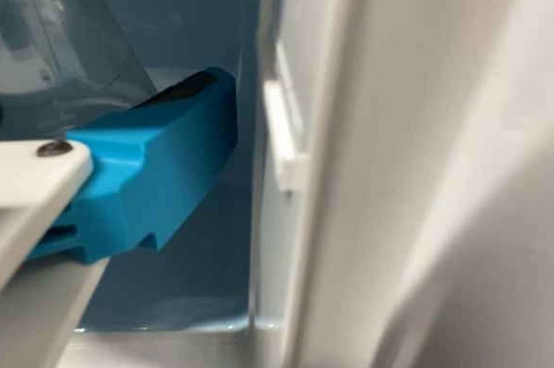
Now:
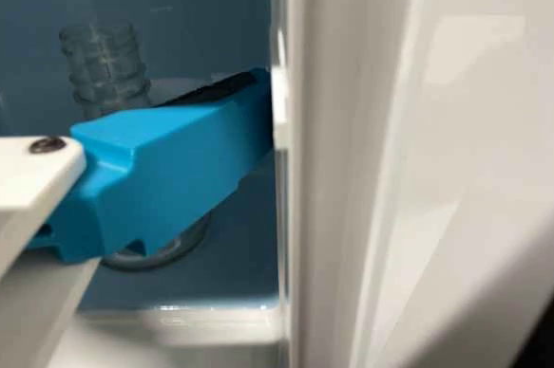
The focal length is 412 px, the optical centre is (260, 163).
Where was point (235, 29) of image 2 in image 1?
[206, 27]
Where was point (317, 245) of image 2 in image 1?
[323, 298]
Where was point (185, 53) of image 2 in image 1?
[151, 49]
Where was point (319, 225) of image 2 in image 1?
[328, 278]
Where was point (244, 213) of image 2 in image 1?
[210, 222]
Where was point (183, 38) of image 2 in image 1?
[150, 33]
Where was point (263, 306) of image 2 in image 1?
[231, 324]
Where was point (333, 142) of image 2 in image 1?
[358, 192]
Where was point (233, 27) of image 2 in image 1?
[204, 24]
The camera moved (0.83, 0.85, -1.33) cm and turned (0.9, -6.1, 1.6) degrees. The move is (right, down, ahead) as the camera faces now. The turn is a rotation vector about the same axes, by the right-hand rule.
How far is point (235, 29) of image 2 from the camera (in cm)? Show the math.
In image 1: (206, 27)
Lens distortion: small
Without the rotation = (206, 27) rotated by (-0.9, 6.1, -1.6) degrees = (247, 36)
Parallax in x = 247 - 235 = 12 px
Pixels from centre = 247 - 260 = -13 px
Depth = (focal length * move right - pixels from centre * move ahead) / parallax = (412 * 0.83 - (-13) * (-1.33)) / 12 = (341.96 - 17.29) / 12 = 324.67 / 12 = 27.1 cm
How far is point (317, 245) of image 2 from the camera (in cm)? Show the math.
In image 1: (323, 298)
Lens distortion: small
Without the rotation = (323, 298) rotated by (-0.9, 6.1, -1.6) degrees = (373, 306)
Parallax in y = 306 - 245 = 61 px
Pixels from centre = 306 - 163 = 143 px
Depth = (focal length * move down - pixels from centre * move ahead) / parallax = (412 * 0.85 - 143 * (-1.33)) / 61 = (350.2 - (-190.19)) / 61 = 540.39 / 61 = 8.9 cm
